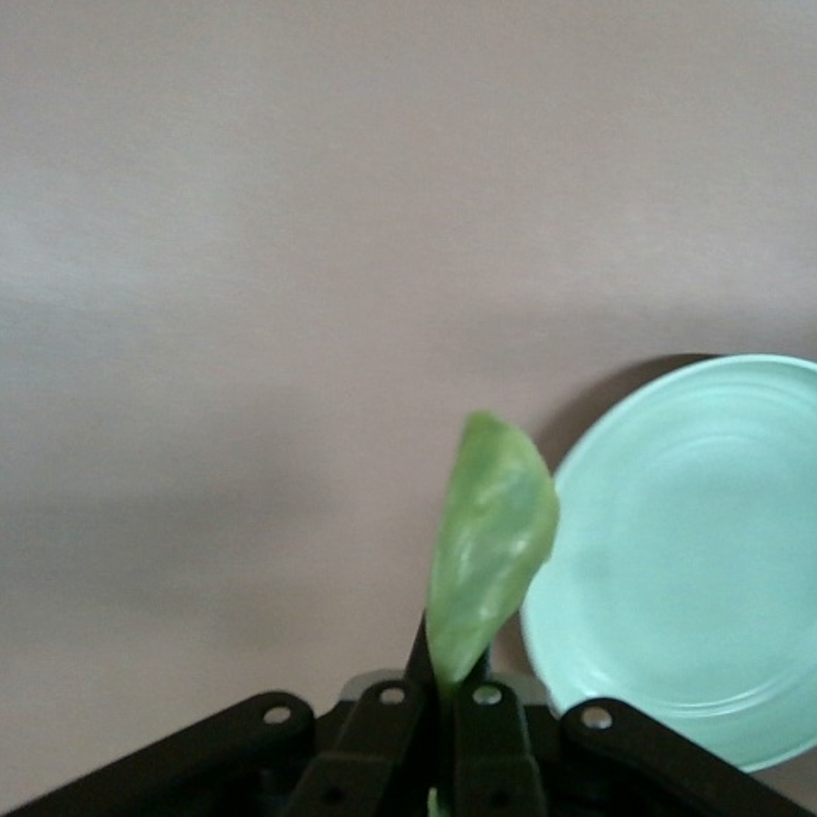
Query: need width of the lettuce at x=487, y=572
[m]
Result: 0.021 m
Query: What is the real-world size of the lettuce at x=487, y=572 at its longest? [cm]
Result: 5.0 cm
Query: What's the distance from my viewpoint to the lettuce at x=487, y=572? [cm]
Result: 13.2 cm
